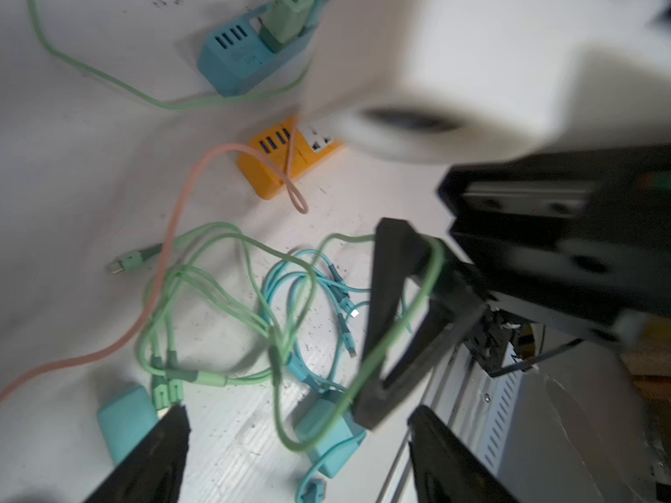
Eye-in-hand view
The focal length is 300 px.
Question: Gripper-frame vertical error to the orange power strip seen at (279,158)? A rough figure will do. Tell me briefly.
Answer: It's 3 centimeters up in the gripper's frame.

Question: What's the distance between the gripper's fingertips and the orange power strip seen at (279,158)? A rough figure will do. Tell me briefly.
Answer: About 22 centimeters straight-line.

